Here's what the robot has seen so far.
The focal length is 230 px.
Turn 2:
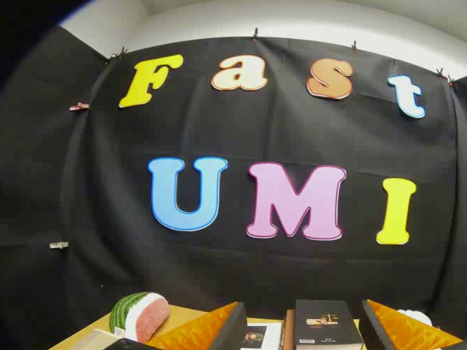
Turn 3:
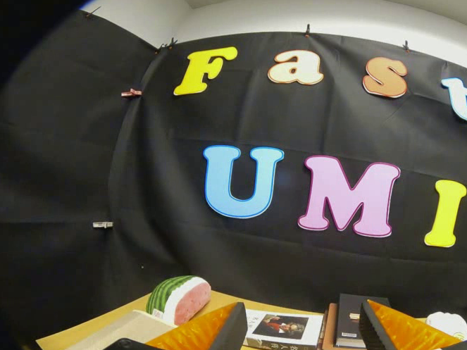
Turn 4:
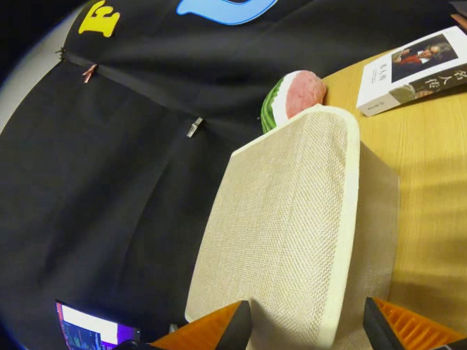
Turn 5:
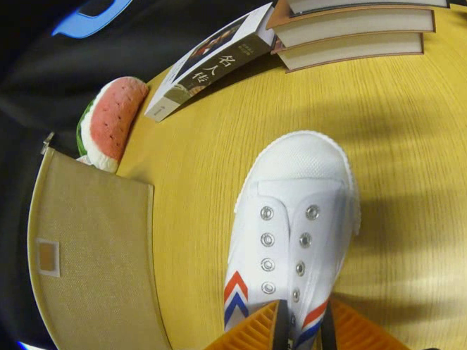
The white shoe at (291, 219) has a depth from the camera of 0.126 m.
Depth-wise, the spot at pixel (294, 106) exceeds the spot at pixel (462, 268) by 0.158 m.
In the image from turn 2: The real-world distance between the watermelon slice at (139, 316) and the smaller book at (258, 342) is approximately 0.364 m.
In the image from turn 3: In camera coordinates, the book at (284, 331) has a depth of 0.474 m.
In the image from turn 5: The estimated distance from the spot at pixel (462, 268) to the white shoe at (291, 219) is 0.126 m.
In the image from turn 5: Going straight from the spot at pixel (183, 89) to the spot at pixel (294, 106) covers 0.193 m.
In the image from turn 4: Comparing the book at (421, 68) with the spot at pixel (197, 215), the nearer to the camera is the book at (421, 68).
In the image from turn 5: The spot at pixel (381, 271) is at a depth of 0.121 m.
